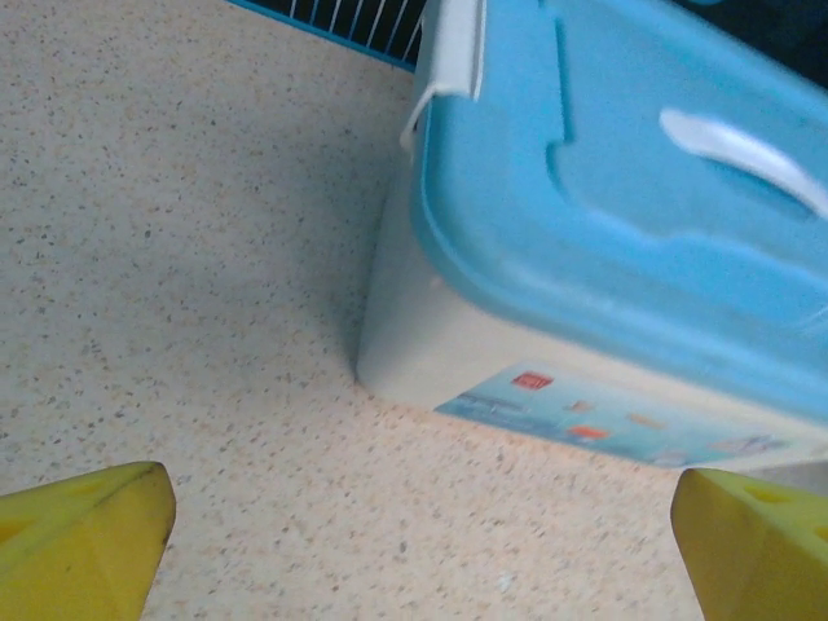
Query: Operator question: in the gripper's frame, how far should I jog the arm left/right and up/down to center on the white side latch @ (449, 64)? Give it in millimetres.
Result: The sideways and vertical offset from the gripper's axis to the white side latch @ (449, 64) is 9 mm right and 70 mm up.
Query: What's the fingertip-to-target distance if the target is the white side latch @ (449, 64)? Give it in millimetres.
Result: The white side latch @ (449, 64) is 156 mm away.
